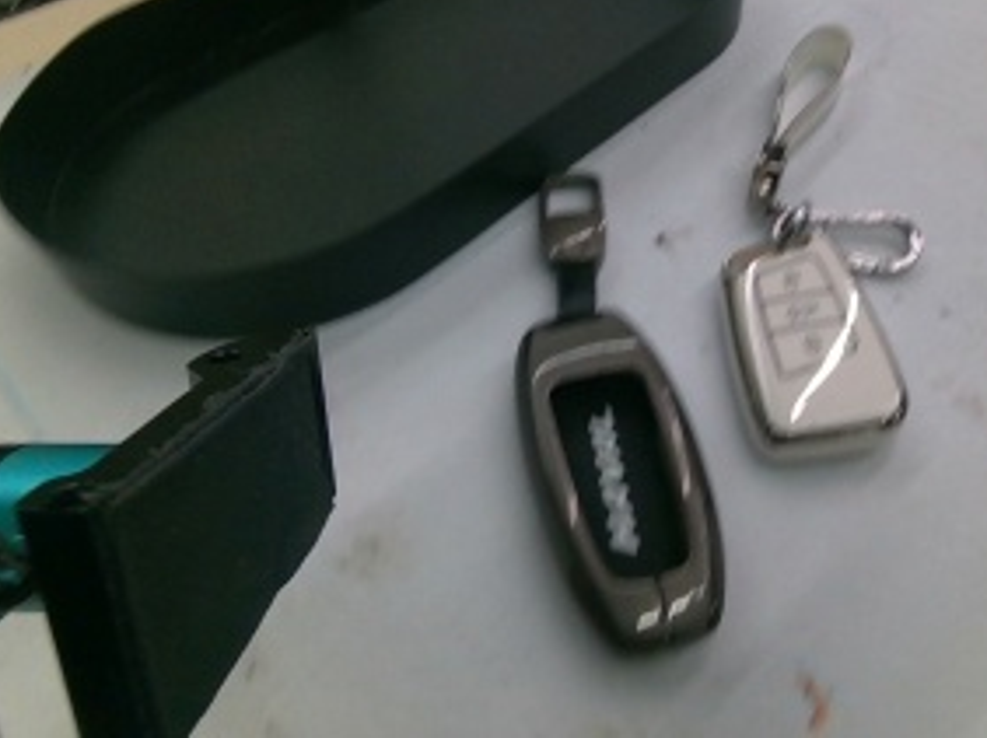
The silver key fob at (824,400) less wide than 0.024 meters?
no
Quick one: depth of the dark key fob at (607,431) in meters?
approximately 0.187 meters
